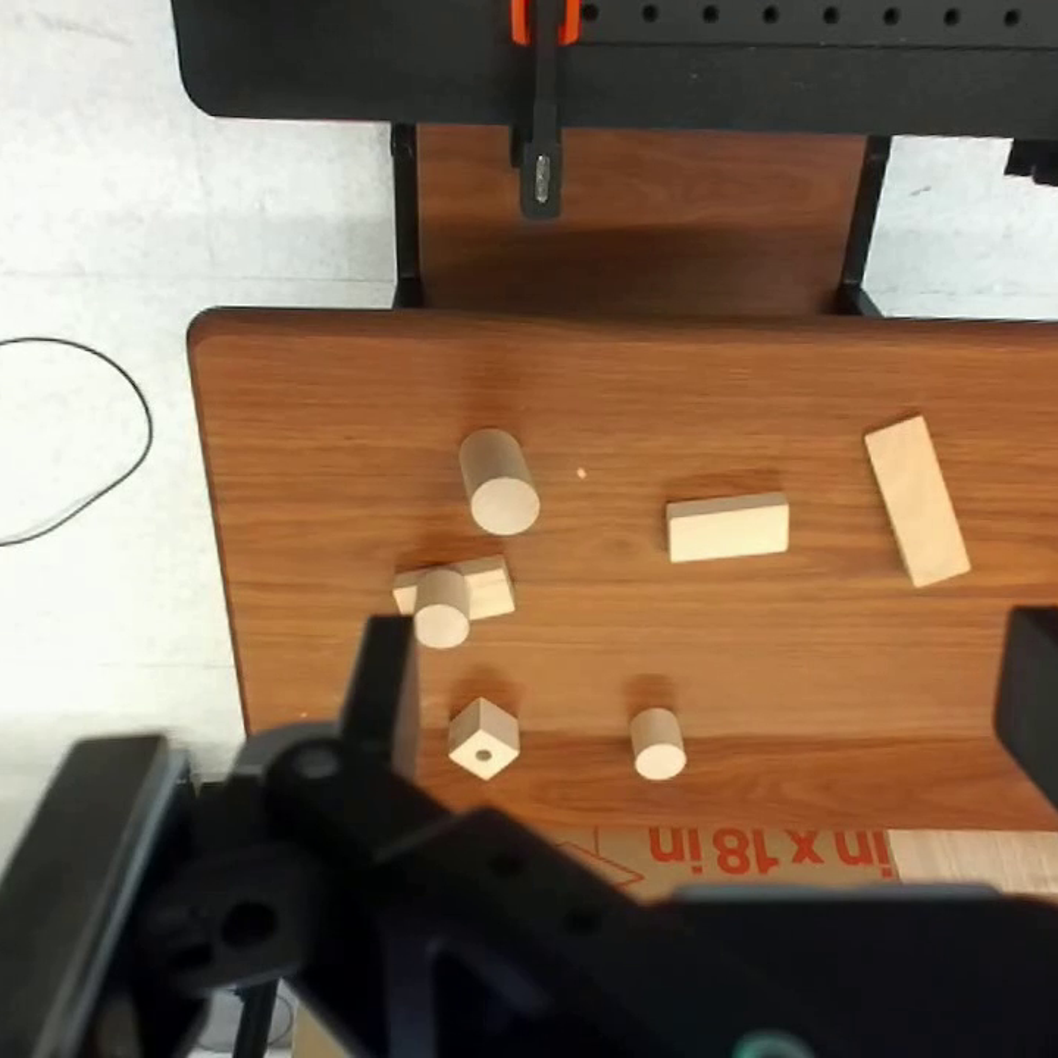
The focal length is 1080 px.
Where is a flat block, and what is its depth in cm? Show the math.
Position in the image: (728, 529)
Edges: (668, 533), (788, 522)
Size in pixels = √((788 − 668)² + (533 − 522)²) = 121 px
Real size ≈ 6.1 cm
Distance = focal length × real size / size in pixels = 1080 × 6.1 / 121 = 54.4 cm
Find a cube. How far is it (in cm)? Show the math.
Position in the image: (485, 739)
Edges: (453, 720), (516, 759)
Size in pixels = √((516 − 453)² + (759 − 720)²) = 74 px
Real size ≈ 4.3 cm
Distance = focal length × real size / size in pixels = 1080 × 4.3 / 74 = 62.8 cm
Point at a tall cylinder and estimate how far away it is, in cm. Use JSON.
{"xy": [501, 484], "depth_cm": 49.6}
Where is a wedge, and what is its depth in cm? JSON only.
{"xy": [919, 500], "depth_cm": 54.6}
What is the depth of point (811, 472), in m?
0.555
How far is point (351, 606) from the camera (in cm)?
59.5
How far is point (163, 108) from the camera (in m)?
1.173
